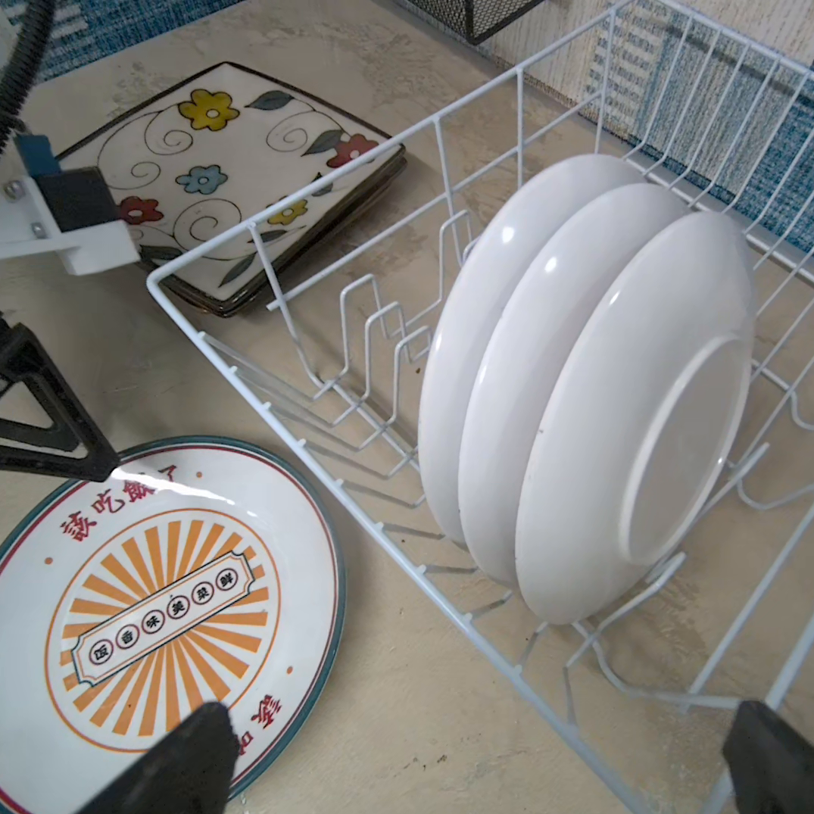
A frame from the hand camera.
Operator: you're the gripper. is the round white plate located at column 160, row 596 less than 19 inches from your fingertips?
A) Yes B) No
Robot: A
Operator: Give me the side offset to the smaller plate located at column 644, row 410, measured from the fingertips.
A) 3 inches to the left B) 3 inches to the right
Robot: B
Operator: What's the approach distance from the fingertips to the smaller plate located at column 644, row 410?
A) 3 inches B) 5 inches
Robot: B
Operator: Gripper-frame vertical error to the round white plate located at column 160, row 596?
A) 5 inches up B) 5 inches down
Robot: B
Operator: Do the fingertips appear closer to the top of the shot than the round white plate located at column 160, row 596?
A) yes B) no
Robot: B
